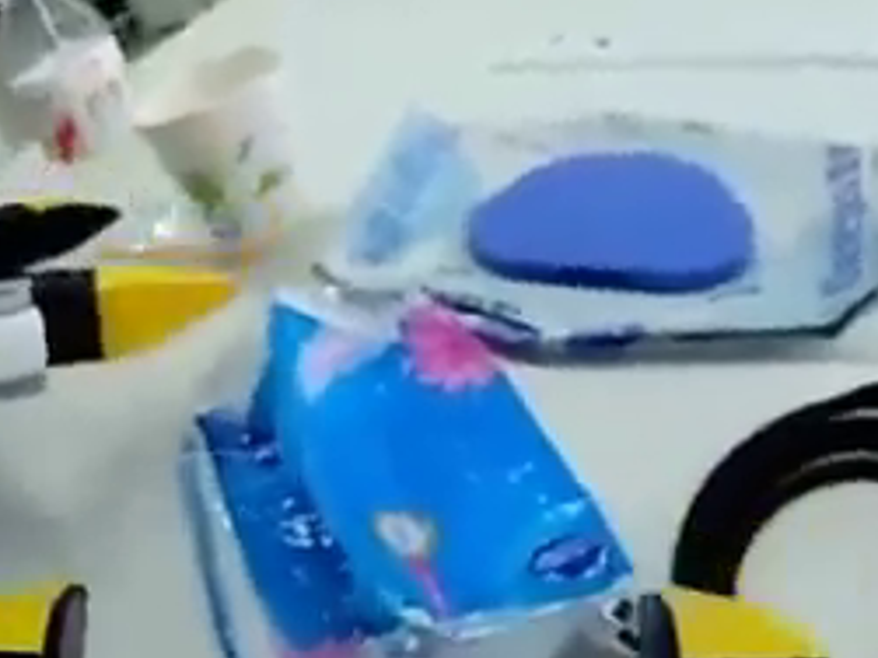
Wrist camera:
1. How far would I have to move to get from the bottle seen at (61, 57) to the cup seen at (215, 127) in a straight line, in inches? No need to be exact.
About 4 inches.
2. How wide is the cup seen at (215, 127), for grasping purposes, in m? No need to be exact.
About 0.06 meters.
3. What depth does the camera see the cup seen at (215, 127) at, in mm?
About 301 millimeters.
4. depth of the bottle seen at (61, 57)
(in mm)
About 331 millimeters.
